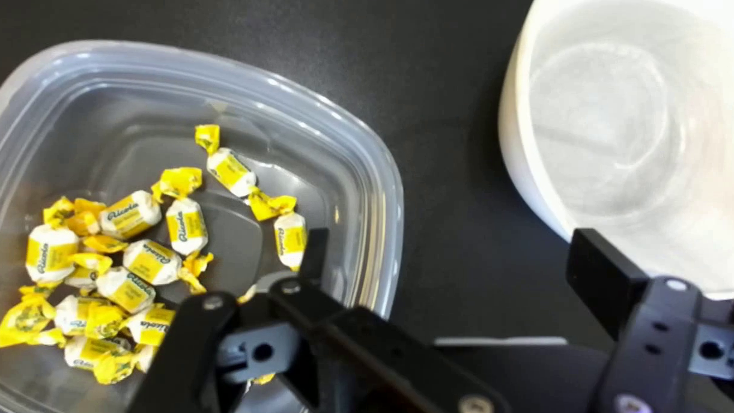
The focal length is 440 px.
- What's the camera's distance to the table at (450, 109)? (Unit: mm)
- Looks like 247 millimeters.
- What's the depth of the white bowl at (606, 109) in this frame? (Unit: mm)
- Its depth is about 248 millimeters.
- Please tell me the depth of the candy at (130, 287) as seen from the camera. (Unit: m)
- 0.21 meters from the camera.
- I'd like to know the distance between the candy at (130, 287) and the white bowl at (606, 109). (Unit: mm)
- Approximately 267 millimeters.
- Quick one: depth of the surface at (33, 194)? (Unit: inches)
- 8 inches or so.
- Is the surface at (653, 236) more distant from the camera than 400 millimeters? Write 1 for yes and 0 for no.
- 0
